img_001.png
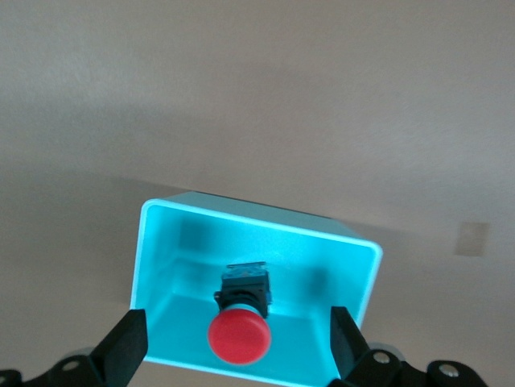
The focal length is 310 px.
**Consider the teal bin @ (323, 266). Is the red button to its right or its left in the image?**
left

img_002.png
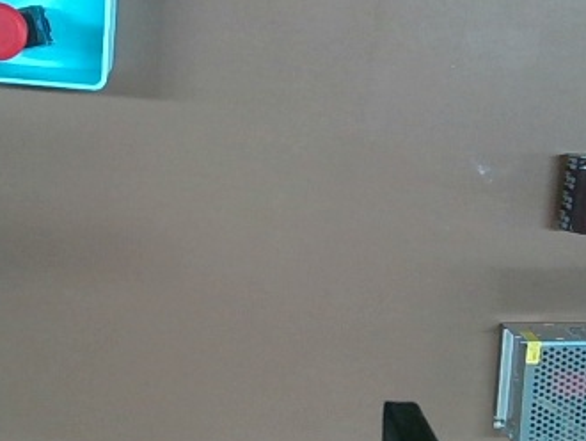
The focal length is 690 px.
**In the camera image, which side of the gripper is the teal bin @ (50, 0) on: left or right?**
left

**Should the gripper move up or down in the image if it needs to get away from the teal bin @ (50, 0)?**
down

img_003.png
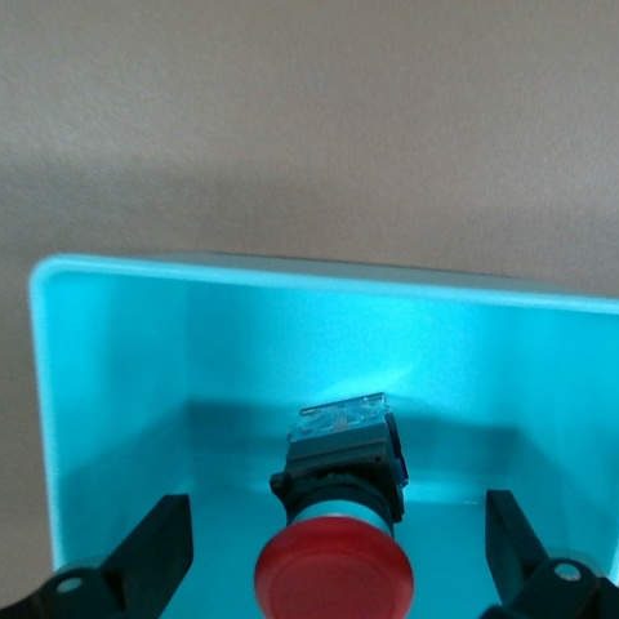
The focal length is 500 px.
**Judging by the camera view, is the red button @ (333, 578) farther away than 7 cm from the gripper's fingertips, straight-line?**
no

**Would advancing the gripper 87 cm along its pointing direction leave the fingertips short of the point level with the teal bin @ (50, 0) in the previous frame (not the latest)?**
no

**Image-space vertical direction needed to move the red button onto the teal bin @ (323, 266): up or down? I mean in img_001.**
up

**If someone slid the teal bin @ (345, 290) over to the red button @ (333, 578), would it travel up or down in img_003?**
down

